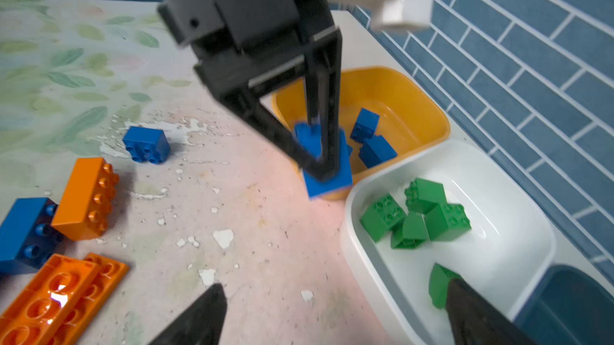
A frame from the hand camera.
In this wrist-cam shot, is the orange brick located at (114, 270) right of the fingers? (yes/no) No.
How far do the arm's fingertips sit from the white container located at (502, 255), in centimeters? ~32.1 cm.
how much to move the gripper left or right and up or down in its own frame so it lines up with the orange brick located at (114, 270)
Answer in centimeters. 18.0 cm left and 7.7 cm down.
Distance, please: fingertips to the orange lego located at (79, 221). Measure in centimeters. ~23.0 cm.
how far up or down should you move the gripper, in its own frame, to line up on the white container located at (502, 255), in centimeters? 16.1 cm down.
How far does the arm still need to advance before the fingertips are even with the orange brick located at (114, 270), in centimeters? ~7.5 cm.
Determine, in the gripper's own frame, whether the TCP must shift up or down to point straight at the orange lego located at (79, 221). Down.
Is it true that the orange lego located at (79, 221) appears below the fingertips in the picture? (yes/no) No.
